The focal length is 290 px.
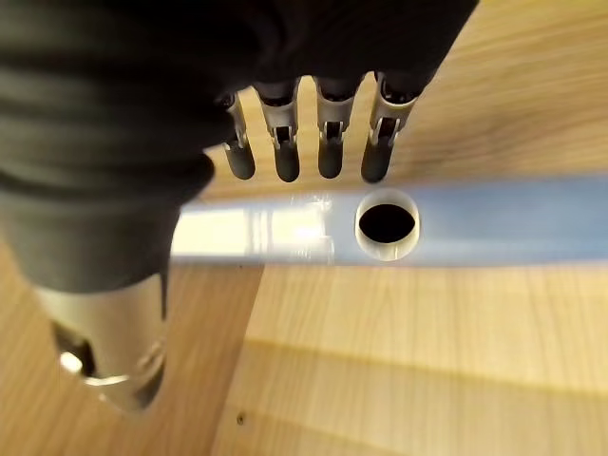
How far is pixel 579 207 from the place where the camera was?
0.098m

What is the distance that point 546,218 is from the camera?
102mm

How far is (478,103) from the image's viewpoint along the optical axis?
0.211 m

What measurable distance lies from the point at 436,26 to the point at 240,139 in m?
0.118

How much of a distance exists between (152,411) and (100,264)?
0.338m

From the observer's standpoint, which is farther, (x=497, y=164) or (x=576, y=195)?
(x=497, y=164)

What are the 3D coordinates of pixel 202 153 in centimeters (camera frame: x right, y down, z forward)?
(-1.9, -1.8, 6.1)

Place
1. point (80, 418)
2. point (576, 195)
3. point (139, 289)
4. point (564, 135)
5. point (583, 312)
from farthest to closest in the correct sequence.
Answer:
1. point (583, 312)
2. point (80, 418)
3. point (564, 135)
4. point (576, 195)
5. point (139, 289)

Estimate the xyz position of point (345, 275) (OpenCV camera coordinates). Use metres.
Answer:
(0.073, 0.053, 0.419)

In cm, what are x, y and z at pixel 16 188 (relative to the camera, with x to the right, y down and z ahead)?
(-5.2, -1.0, 5.4)

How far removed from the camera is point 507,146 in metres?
0.205

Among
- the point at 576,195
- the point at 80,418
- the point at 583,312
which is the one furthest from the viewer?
the point at 583,312

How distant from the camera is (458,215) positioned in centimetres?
15.8

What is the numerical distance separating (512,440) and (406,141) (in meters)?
0.295

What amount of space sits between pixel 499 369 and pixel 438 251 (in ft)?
0.755

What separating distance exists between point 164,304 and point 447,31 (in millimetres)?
109

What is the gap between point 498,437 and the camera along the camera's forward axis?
10.71 inches

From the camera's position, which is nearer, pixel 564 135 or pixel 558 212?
pixel 558 212

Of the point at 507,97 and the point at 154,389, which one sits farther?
the point at 507,97

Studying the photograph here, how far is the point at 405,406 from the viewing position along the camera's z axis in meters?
0.315

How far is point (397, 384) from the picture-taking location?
0.328 meters

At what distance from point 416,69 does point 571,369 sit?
1.180ft

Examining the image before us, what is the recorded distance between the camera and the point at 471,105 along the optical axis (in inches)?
8.42
